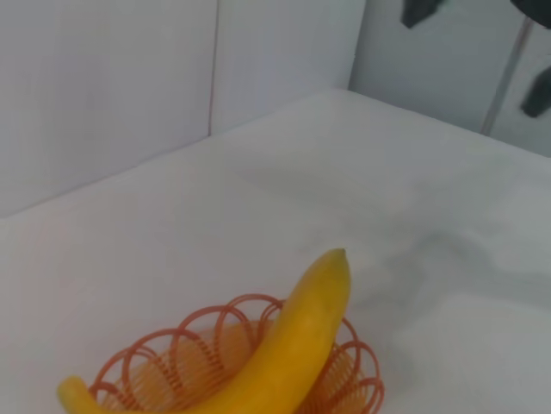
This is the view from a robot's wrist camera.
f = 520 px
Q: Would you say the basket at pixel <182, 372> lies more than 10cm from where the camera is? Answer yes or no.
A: yes
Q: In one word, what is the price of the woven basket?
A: Unknown
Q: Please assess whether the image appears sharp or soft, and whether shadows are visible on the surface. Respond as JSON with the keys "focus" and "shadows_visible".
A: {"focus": "soft", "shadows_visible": true}
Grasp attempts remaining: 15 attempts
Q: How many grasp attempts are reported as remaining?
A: There are 15 grasp attempts remaining.
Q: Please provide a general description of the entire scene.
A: A yellow banana rests in an orange-brown basket with a looped rim on a pale surface. Light-coloured panels stand behind it, and dark, blurred shapes appear at the upper right edge of the view.
